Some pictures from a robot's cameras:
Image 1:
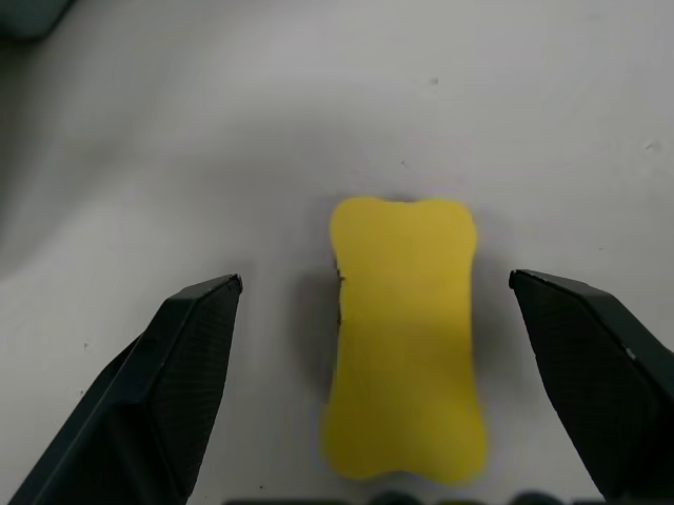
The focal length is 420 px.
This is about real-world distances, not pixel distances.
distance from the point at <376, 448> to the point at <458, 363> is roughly 25 mm
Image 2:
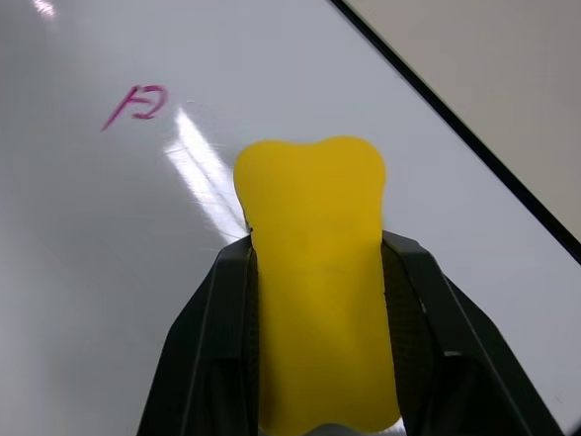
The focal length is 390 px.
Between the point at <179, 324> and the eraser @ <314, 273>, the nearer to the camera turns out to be the point at <179, 324>.
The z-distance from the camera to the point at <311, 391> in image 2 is 82 mm.
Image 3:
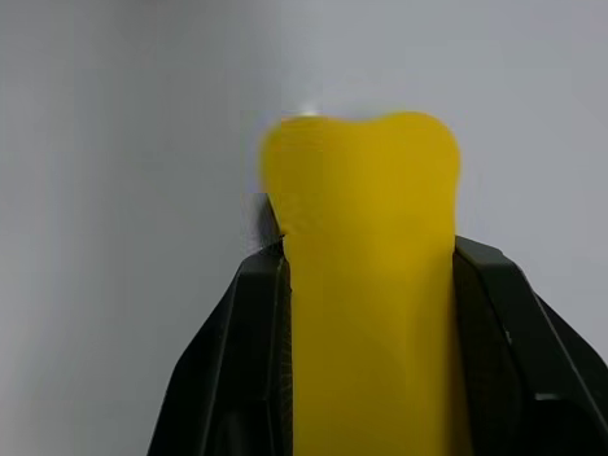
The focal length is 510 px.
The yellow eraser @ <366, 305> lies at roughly 86 mm from the camera.
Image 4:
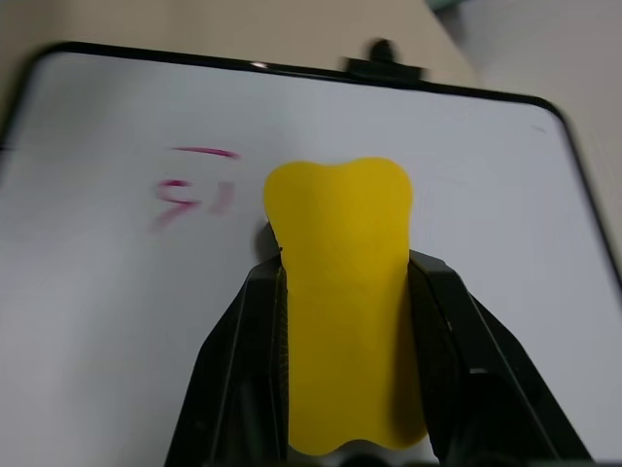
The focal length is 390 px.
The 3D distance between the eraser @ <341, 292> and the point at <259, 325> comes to 26 mm.
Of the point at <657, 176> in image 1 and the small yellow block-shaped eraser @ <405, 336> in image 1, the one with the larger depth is the point at <657, 176> in image 1.
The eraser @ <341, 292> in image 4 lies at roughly 89 mm from the camera.
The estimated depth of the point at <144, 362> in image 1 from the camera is 64 mm.
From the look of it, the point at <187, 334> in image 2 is 65 mm from the camera.
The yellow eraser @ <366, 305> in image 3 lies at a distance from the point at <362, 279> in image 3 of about 4 mm.
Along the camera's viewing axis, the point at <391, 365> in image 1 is 91 mm out.
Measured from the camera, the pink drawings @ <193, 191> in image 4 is 109 mm away.
